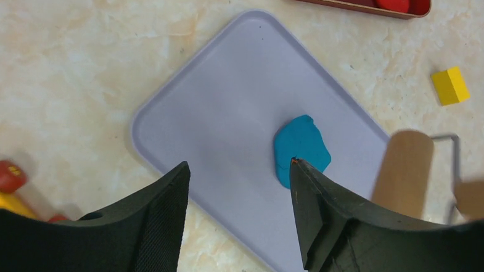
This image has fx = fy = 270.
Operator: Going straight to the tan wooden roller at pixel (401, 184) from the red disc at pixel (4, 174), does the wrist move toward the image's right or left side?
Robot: right
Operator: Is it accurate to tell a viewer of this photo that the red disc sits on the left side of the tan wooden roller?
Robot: yes
